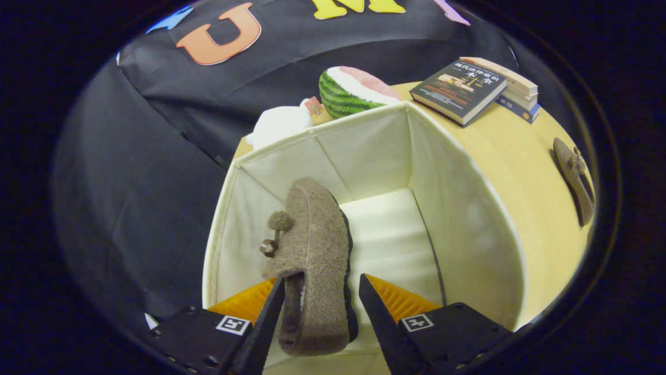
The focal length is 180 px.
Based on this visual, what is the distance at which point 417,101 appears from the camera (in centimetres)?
39.0

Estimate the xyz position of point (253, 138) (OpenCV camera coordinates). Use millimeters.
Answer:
(-173, -125, 366)

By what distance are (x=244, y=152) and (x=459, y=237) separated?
619mm

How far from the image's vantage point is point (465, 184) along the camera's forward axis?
0.304 ft

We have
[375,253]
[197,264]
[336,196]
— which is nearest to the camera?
[375,253]

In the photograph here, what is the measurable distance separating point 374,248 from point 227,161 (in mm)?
851

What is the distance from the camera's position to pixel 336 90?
0.306m

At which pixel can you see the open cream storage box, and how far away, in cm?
(469, 216), 9.4 cm

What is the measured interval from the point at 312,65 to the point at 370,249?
64.2 cm

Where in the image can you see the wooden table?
(526, 153)

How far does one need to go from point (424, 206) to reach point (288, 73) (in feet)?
2.052

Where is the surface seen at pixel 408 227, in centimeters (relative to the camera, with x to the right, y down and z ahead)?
(10.1, 6.0, 22.5)

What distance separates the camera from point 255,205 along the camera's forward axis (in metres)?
0.191

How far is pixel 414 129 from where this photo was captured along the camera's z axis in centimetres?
14.9

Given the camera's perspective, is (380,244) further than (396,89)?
No

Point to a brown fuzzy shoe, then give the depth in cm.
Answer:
[312, 256], 11.7 cm

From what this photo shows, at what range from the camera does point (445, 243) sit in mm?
149

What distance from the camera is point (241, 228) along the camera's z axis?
15.8 centimetres

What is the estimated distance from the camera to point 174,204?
1.838 ft

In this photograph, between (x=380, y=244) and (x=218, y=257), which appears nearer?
(x=218, y=257)
